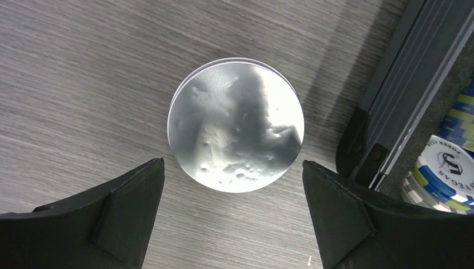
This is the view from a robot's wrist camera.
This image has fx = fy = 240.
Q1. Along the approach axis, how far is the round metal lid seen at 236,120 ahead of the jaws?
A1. Estimated 16 millimetres.

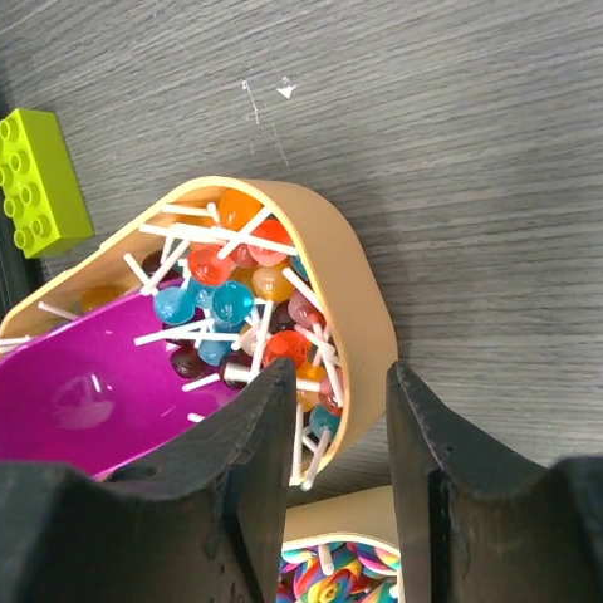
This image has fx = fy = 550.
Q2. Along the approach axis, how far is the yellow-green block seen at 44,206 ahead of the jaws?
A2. Estimated 116 millimetres.

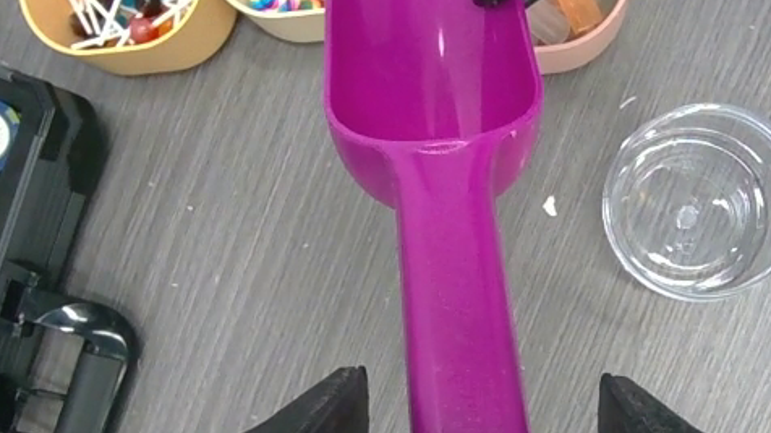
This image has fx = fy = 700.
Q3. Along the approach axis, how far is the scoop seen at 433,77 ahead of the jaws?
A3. Estimated 116 millimetres.

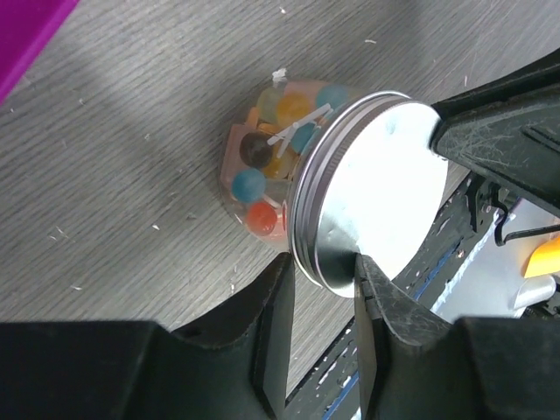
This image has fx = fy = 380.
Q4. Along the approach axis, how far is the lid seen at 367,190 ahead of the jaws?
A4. Estimated 9 millimetres.

